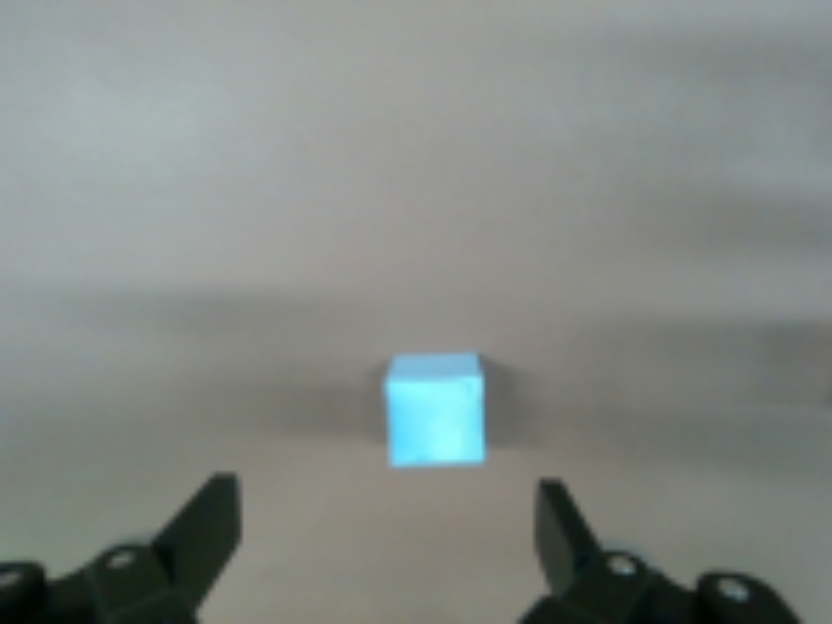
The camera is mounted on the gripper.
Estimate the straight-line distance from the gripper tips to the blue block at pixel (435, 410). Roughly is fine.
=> Approximately 0.14 m
